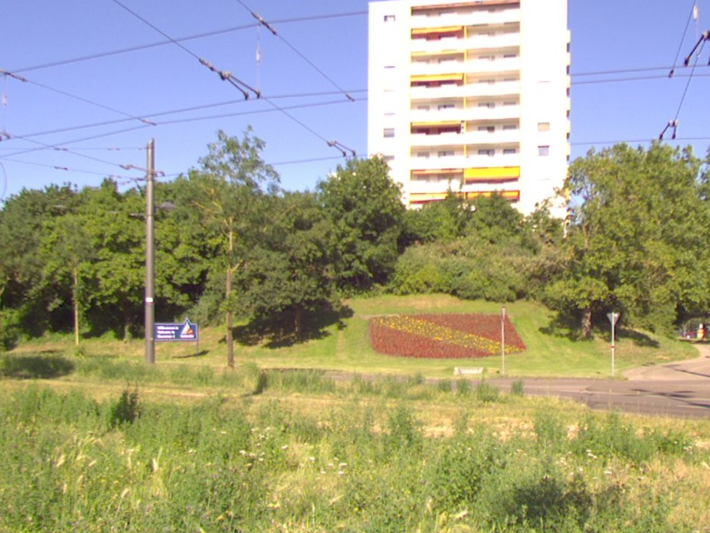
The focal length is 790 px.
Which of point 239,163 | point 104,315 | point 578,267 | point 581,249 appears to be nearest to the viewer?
point 239,163

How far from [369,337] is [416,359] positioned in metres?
5.94

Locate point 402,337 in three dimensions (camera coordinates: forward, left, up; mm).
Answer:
(46629, -2874, -4145)

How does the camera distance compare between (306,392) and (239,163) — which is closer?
(306,392)

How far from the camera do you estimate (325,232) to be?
44348mm

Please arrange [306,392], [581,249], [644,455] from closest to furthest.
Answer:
[644,455], [306,392], [581,249]

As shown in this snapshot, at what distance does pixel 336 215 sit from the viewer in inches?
2085

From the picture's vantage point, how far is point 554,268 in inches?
2071

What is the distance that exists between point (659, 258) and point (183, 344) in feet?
101

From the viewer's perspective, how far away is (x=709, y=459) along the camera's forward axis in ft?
28.1

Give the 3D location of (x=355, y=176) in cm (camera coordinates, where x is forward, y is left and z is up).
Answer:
(5334, -13, 581)

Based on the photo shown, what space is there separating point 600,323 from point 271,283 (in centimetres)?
2232

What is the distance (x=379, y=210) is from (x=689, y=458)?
145 ft

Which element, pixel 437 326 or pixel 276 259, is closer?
pixel 276 259

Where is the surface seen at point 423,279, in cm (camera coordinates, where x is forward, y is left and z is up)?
(5394, -474, -90)

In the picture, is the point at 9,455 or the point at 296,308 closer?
the point at 9,455

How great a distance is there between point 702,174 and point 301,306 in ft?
145

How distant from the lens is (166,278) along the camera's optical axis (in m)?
54.9

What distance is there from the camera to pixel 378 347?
44.8 metres

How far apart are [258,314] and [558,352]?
20607 mm

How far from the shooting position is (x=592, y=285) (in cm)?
4348

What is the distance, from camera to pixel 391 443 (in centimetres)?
1009

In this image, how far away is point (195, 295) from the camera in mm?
63925
